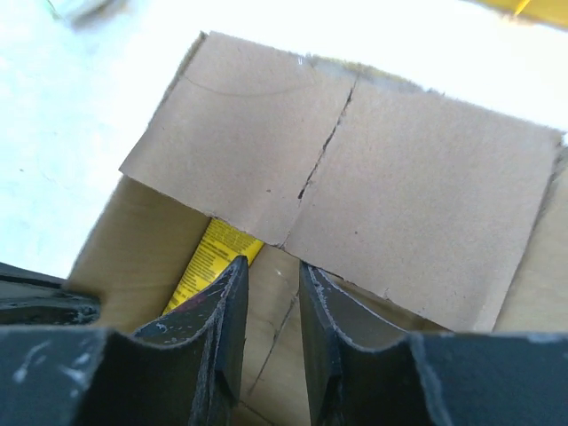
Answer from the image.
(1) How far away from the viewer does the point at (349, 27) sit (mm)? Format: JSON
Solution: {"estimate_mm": 262}
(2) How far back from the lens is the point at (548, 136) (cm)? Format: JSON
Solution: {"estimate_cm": 13.0}
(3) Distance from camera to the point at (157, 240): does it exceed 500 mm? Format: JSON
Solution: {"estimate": false}
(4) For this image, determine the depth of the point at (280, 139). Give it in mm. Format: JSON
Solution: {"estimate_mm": 145}
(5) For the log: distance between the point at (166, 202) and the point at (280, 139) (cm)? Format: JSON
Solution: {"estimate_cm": 8.2}
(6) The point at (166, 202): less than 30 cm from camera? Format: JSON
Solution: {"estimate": true}
